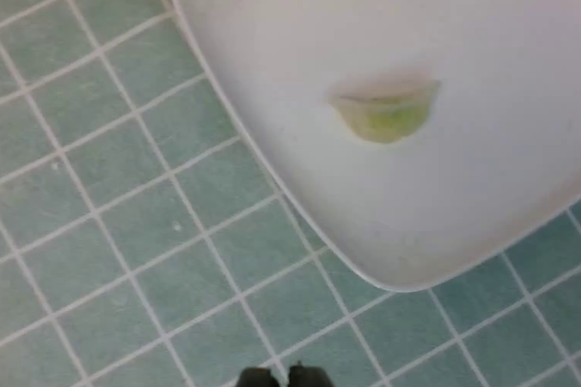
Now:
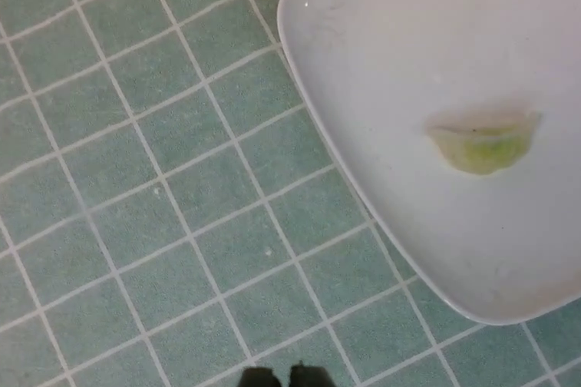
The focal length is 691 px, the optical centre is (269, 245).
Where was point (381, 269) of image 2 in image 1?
[292, 241]
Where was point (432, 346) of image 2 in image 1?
[344, 316]
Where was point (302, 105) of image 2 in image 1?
[203, 75]
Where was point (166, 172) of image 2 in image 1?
[65, 146]
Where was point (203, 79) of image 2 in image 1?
[98, 48]
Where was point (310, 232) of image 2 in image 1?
[218, 205]
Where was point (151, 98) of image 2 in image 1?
[43, 68]
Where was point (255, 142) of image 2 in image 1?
[157, 113]
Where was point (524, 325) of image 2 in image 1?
[431, 291]
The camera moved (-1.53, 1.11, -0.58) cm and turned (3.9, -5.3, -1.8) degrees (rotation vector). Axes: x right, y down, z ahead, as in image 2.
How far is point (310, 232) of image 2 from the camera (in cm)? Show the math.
In image 1: (218, 205)
Lens distortion: small
Corrected for the turn = (218, 205) rotated by (-3.9, 5.3, 1.8) degrees = (283, 252)
Parallax in x = 283 - 310 = -27 px
Pixels from centre = 283 - 269 = 14 px
Depth = (focal length * move right - pixels from centre * move ahead) / parallax = (691 * (-1.53) - 14 * (-0.58)) / (-27) = (-1057.23 - (-8.12)) / (-27) = -1049.11 / (-27) = 38.9 cm
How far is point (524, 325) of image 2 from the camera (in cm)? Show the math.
In image 1: (431, 291)
Lens distortion: small
Corrected for the turn = (431, 291) rotated by (-3.9, 5.3, 1.8) degrees = (499, 347)
Parallax in x = 499 - 524 = -25 px
Pixels from centre = 499 - 269 = 230 px
Depth = (focal length * move right - pixels from centre * move ahead) / parallax = (691 * (-1.53) - 230 * (-0.58)) / (-25) = (-1057.23 - (-133.4)) / (-25) = -923.83 / (-25) = 37.0 cm
